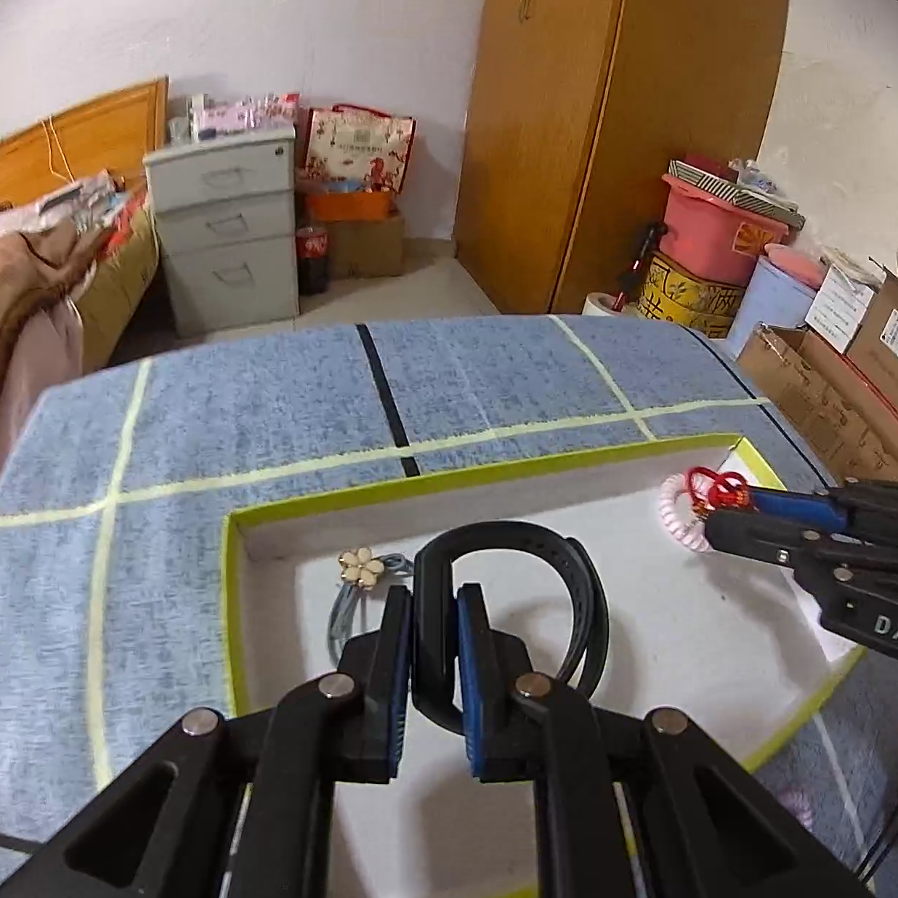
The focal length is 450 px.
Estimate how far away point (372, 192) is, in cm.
119.6
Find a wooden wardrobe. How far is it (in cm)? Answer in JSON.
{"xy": [565, 181], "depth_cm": 81.4}
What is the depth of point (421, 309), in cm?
133.1
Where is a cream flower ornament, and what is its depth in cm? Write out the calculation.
Pixel: (363, 568)
Endpoints: (344, 552), (375, 583)
Size in the image = sqrt((375 - 344)**2 + (583 - 552)**2) = 44 px
Actual size ~ 1.7 cm
Depth = focal length * actual size / size in the image = 450 * 1.7 / 44 = 17.4 cm
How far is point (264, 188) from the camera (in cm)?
88.9
